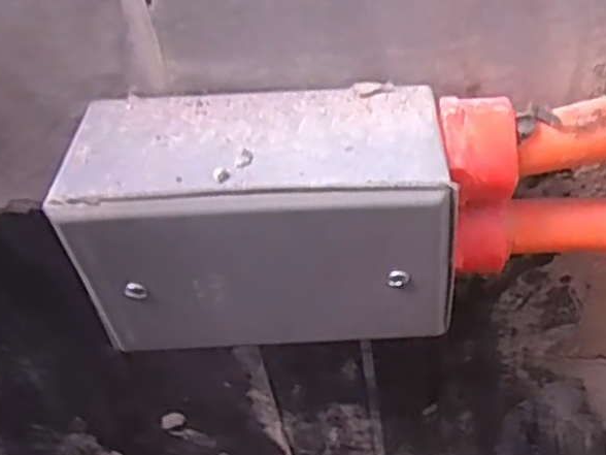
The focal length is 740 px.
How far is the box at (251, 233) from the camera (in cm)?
24.6
